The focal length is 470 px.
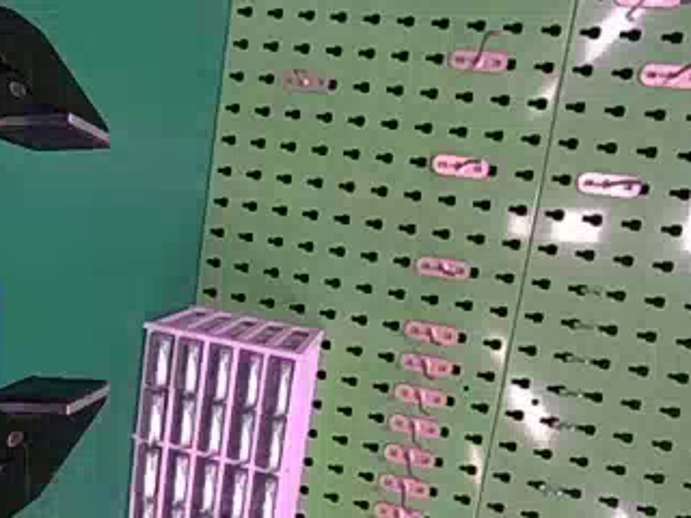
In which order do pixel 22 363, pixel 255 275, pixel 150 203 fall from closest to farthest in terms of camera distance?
pixel 22 363, pixel 150 203, pixel 255 275

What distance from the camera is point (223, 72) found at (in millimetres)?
728

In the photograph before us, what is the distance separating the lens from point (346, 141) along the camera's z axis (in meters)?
0.712

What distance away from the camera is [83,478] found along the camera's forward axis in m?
0.521

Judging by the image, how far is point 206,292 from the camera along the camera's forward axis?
0.765 meters

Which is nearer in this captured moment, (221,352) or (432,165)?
(221,352)

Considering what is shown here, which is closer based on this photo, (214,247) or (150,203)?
(150,203)

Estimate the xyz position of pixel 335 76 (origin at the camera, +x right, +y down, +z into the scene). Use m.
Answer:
(-0.016, -0.276, 0.706)

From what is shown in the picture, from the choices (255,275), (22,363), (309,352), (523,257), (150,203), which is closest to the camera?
(22,363)

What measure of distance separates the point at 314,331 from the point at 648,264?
0.480m

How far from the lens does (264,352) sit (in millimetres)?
594

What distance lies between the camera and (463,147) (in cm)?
69.2

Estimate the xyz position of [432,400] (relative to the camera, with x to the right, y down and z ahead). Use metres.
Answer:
(0.132, 0.217, 0.724)

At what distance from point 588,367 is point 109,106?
0.711 m

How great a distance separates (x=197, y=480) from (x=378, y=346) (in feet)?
1.059

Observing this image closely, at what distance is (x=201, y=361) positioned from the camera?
599mm

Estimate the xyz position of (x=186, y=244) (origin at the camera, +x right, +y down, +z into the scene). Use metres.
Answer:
(-0.244, -0.022, 0.699)

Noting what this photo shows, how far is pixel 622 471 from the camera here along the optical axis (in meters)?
0.720

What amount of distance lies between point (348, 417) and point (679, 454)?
0.466 meters

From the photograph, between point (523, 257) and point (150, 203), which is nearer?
point (150, 203)

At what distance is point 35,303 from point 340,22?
0.591 meters

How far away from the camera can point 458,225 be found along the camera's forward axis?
0.701 metres

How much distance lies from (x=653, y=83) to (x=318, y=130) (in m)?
0.458
